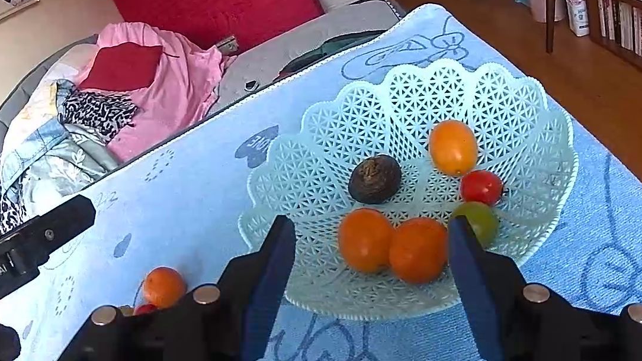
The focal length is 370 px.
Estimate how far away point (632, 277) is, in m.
0.148
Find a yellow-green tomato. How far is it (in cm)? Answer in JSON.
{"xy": [482, 216], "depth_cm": 19.3}
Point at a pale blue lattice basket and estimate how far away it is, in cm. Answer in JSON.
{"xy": [525, 137], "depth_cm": 23.1}
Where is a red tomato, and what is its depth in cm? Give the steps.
Location: (478, 187)
Endpoints: (460, 183), (502, 190)
Size in pixels = sqrt((502 - 460)^2 + (190 - 183)^2) = 43 px
True size ≈ 2.7 cm
Depth = focal length * true size / size in pixels = 370 * 2.7 / 43 = 23.2 cm
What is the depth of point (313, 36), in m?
1.922
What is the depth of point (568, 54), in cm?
157.7
